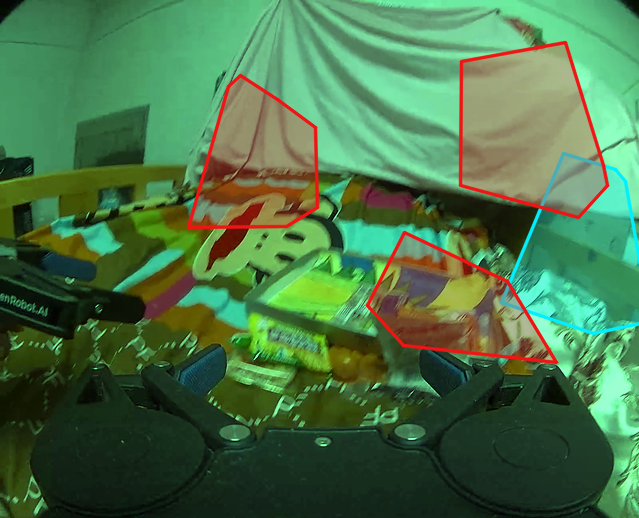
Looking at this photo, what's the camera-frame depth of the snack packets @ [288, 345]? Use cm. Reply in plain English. The camera is 31.5 centimeters from the snack packets @ [288, 345].
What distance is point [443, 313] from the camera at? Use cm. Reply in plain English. Looks like 44.1 centimeters.
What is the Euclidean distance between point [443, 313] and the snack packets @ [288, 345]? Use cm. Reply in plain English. The distance is about 25.9 centimeters.
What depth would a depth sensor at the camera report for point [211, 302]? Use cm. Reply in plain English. It's about 42.7 centimeters away.
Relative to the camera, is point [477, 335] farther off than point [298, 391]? Yep.
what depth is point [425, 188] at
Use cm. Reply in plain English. Its depth is about 73.1 centimeters.
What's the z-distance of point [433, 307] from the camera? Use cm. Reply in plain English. It's roughly 48.0 centimeters from the lens.
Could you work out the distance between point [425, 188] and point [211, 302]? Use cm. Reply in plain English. Looks like 59.8 centimeters.
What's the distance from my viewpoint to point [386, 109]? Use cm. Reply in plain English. It's 74.3 centimeters away.
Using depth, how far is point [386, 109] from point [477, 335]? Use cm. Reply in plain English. Roughly 67.2 centimeters.
